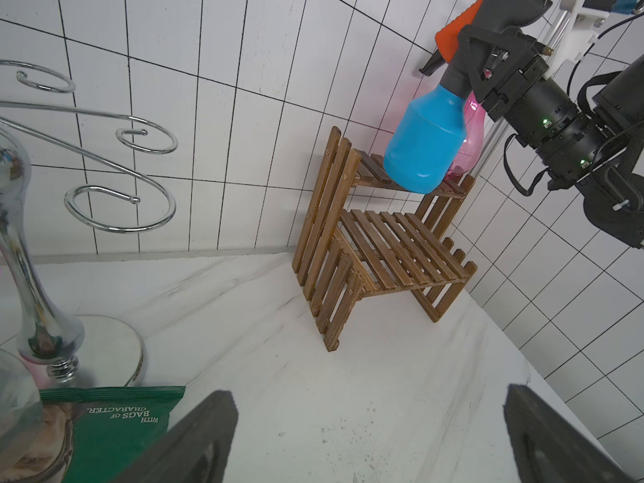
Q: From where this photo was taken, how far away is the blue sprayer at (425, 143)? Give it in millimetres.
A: 348
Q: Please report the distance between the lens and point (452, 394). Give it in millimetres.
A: 486
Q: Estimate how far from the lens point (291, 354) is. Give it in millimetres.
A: 459
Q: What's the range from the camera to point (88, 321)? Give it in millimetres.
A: 414
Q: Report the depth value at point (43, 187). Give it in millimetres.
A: 409
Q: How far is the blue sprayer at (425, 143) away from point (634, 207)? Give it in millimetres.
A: 217
